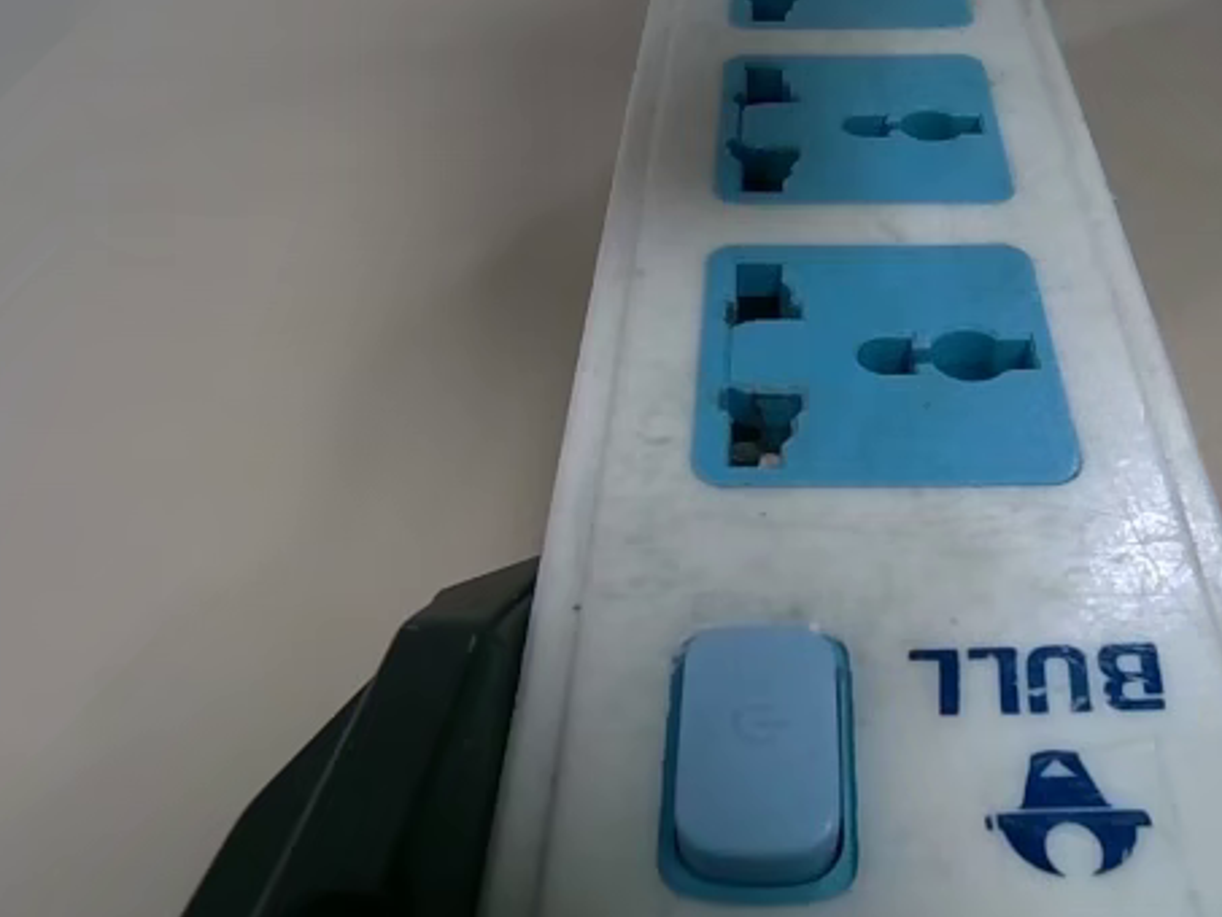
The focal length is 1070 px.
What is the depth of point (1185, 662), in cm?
7.6
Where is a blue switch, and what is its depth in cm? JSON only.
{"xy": [759, 759], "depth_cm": 6.9}
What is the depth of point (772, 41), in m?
0.14
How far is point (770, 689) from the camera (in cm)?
7.2
